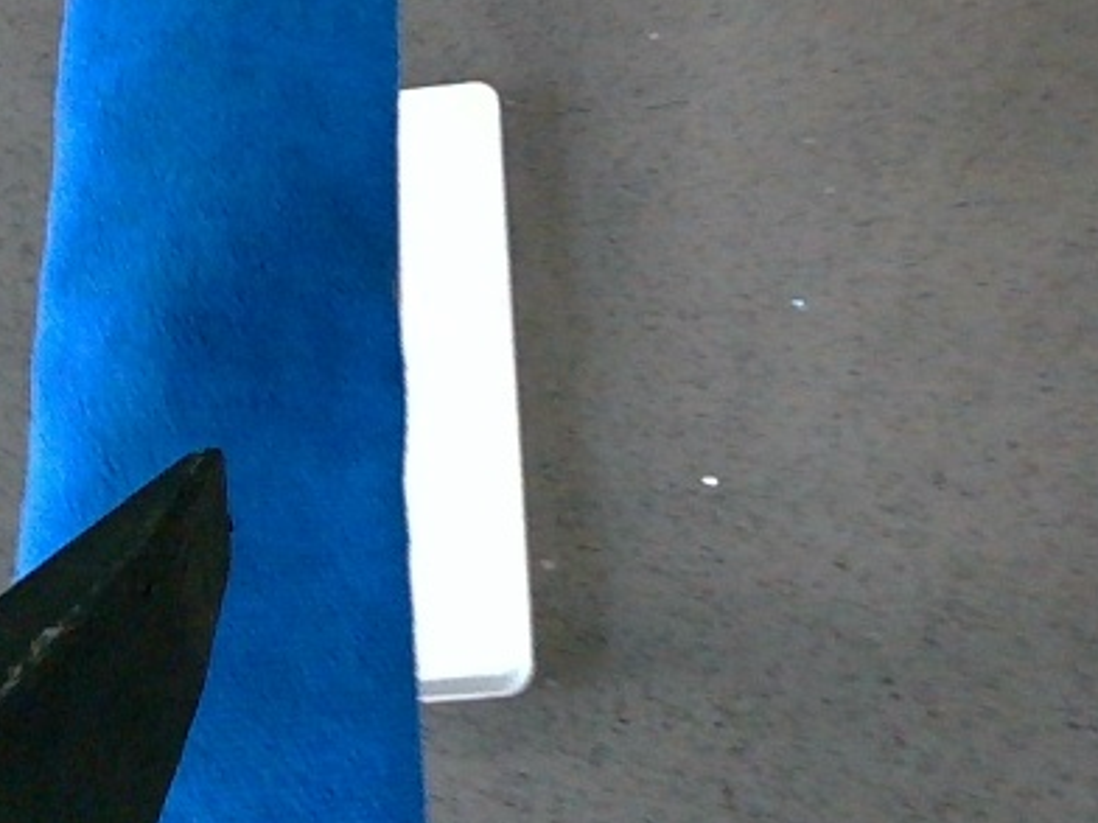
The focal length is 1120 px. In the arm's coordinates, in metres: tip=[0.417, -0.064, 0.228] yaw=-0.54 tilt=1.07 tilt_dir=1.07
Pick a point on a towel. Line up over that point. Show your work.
Towel: pixel (217, 275)
Going straight down, the gripper lands at: (642, 821)
Offset right in the picture ≈ -0.108 m
Offset up in the picture ≈ 0.112 m
Picture right, in the arm's axes = (cos(yaw), sin(yaw)) = (cos(-0.54), sin(-0.54)) = (0.858, -0.514)
Picture up, in the arm's axes = (-sin(yaw), cos(yaw)) = (0.514, 0.858)
Move = offset right × picture right + offset up × picture up = -0.108 × (0.858, -0.514) + 0.112 × (0.514, 0.858) = (-0.035, 0.152) m
Goal = tip + move = (0.417, -0.064) + (-0.035, 0.152) = (0.382, 0.088) m
Length of the move = √((-0.035)² + 0.152²) = 0.156 m
Lined up already (within 0.02 m)? 0.156 ≥ 0.02, so no
